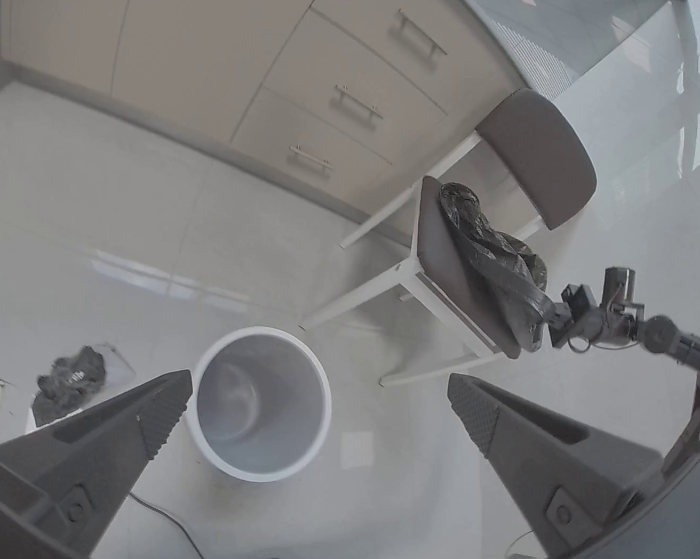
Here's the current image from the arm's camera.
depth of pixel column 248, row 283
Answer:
71 cm
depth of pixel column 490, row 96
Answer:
60 cm
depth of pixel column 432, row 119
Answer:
67 cm
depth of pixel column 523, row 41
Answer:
75 cm
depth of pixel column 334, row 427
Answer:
72 cm
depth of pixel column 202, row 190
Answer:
70 cm
